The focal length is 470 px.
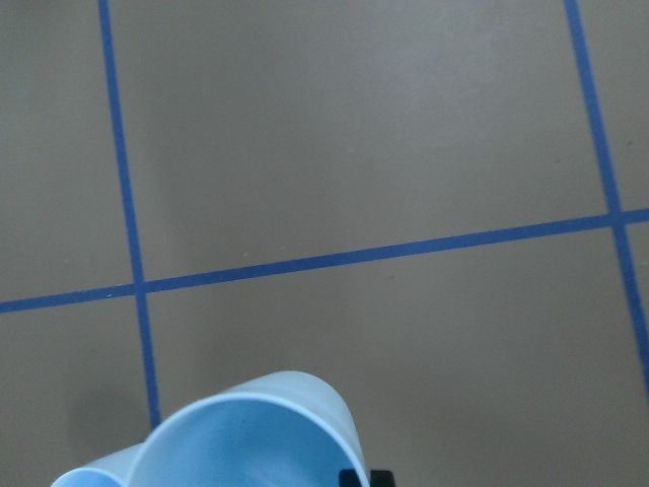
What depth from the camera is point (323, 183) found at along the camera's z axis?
39.1 centimetres

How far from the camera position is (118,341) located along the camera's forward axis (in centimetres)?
40.8

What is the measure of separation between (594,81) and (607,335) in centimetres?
19.7

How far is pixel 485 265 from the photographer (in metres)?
0.369

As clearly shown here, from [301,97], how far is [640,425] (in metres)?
0.367

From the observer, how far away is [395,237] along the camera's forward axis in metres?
0.380

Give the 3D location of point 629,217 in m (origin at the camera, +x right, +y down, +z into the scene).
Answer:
(0.232, -0.018, 0.356)

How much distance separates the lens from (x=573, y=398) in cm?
35.3

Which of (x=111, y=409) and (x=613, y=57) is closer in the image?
(x=613, y=57)

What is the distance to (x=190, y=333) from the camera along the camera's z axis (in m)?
0.400

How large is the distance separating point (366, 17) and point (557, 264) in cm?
25.4

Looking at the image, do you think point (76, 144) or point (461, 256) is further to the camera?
point (76, 144)

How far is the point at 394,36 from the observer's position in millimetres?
390

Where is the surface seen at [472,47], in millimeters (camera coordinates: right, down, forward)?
(120, -158, 381)

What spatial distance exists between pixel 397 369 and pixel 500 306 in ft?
0.311

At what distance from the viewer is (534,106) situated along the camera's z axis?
371 millimetres

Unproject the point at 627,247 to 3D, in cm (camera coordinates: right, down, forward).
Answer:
(23.0, 0.4, 35.5)

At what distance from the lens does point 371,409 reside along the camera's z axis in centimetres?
37.4

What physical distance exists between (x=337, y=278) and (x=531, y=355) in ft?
0.530

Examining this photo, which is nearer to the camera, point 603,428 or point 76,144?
point 603,428

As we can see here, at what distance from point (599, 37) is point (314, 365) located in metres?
0.347
